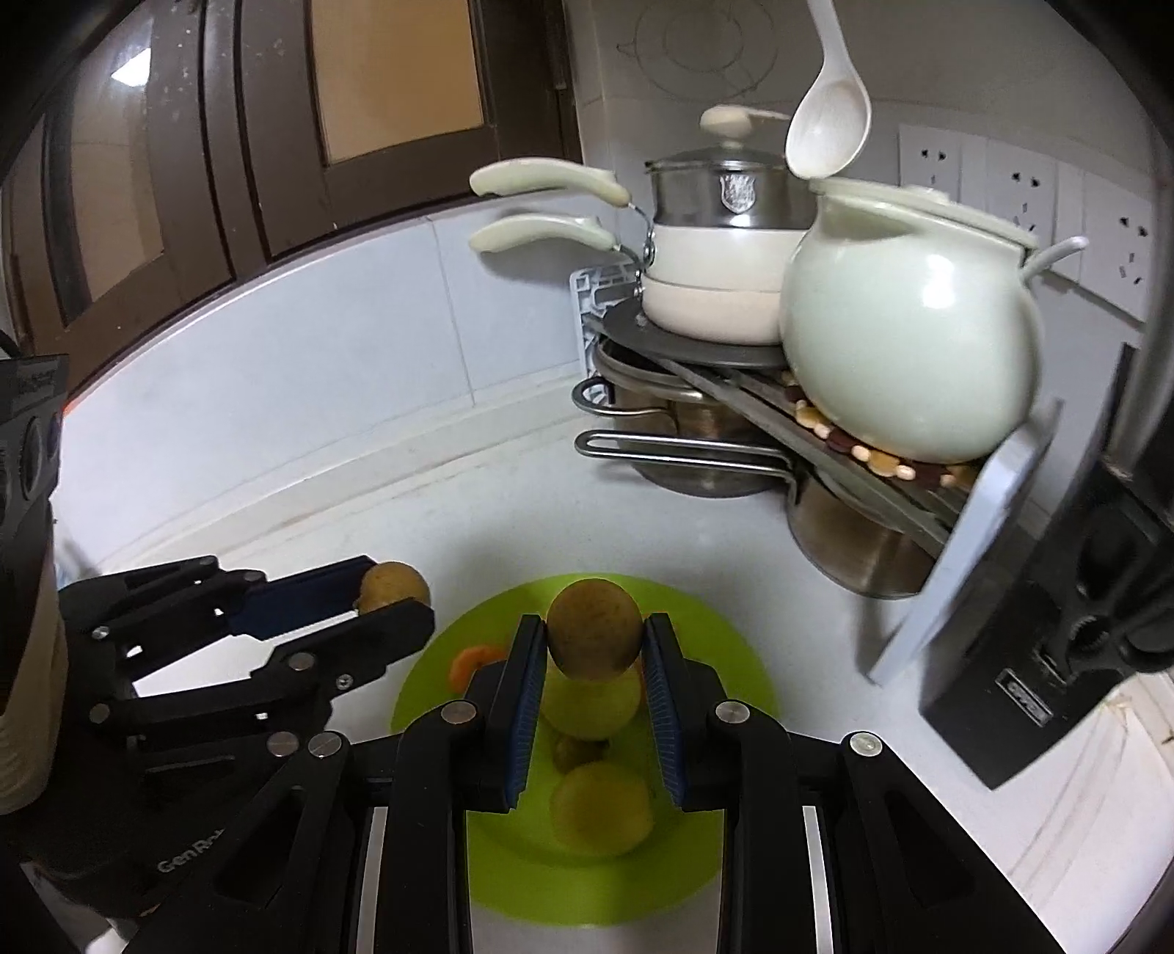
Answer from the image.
For this image, determine the depth of the small yellow-brown fruit at pixel x=593, y=621. 4.3 inches.
Looking at the picture, what's the actual width of the small yellow-brown fruit at pixel x=593, y=621? 1.0 inches.
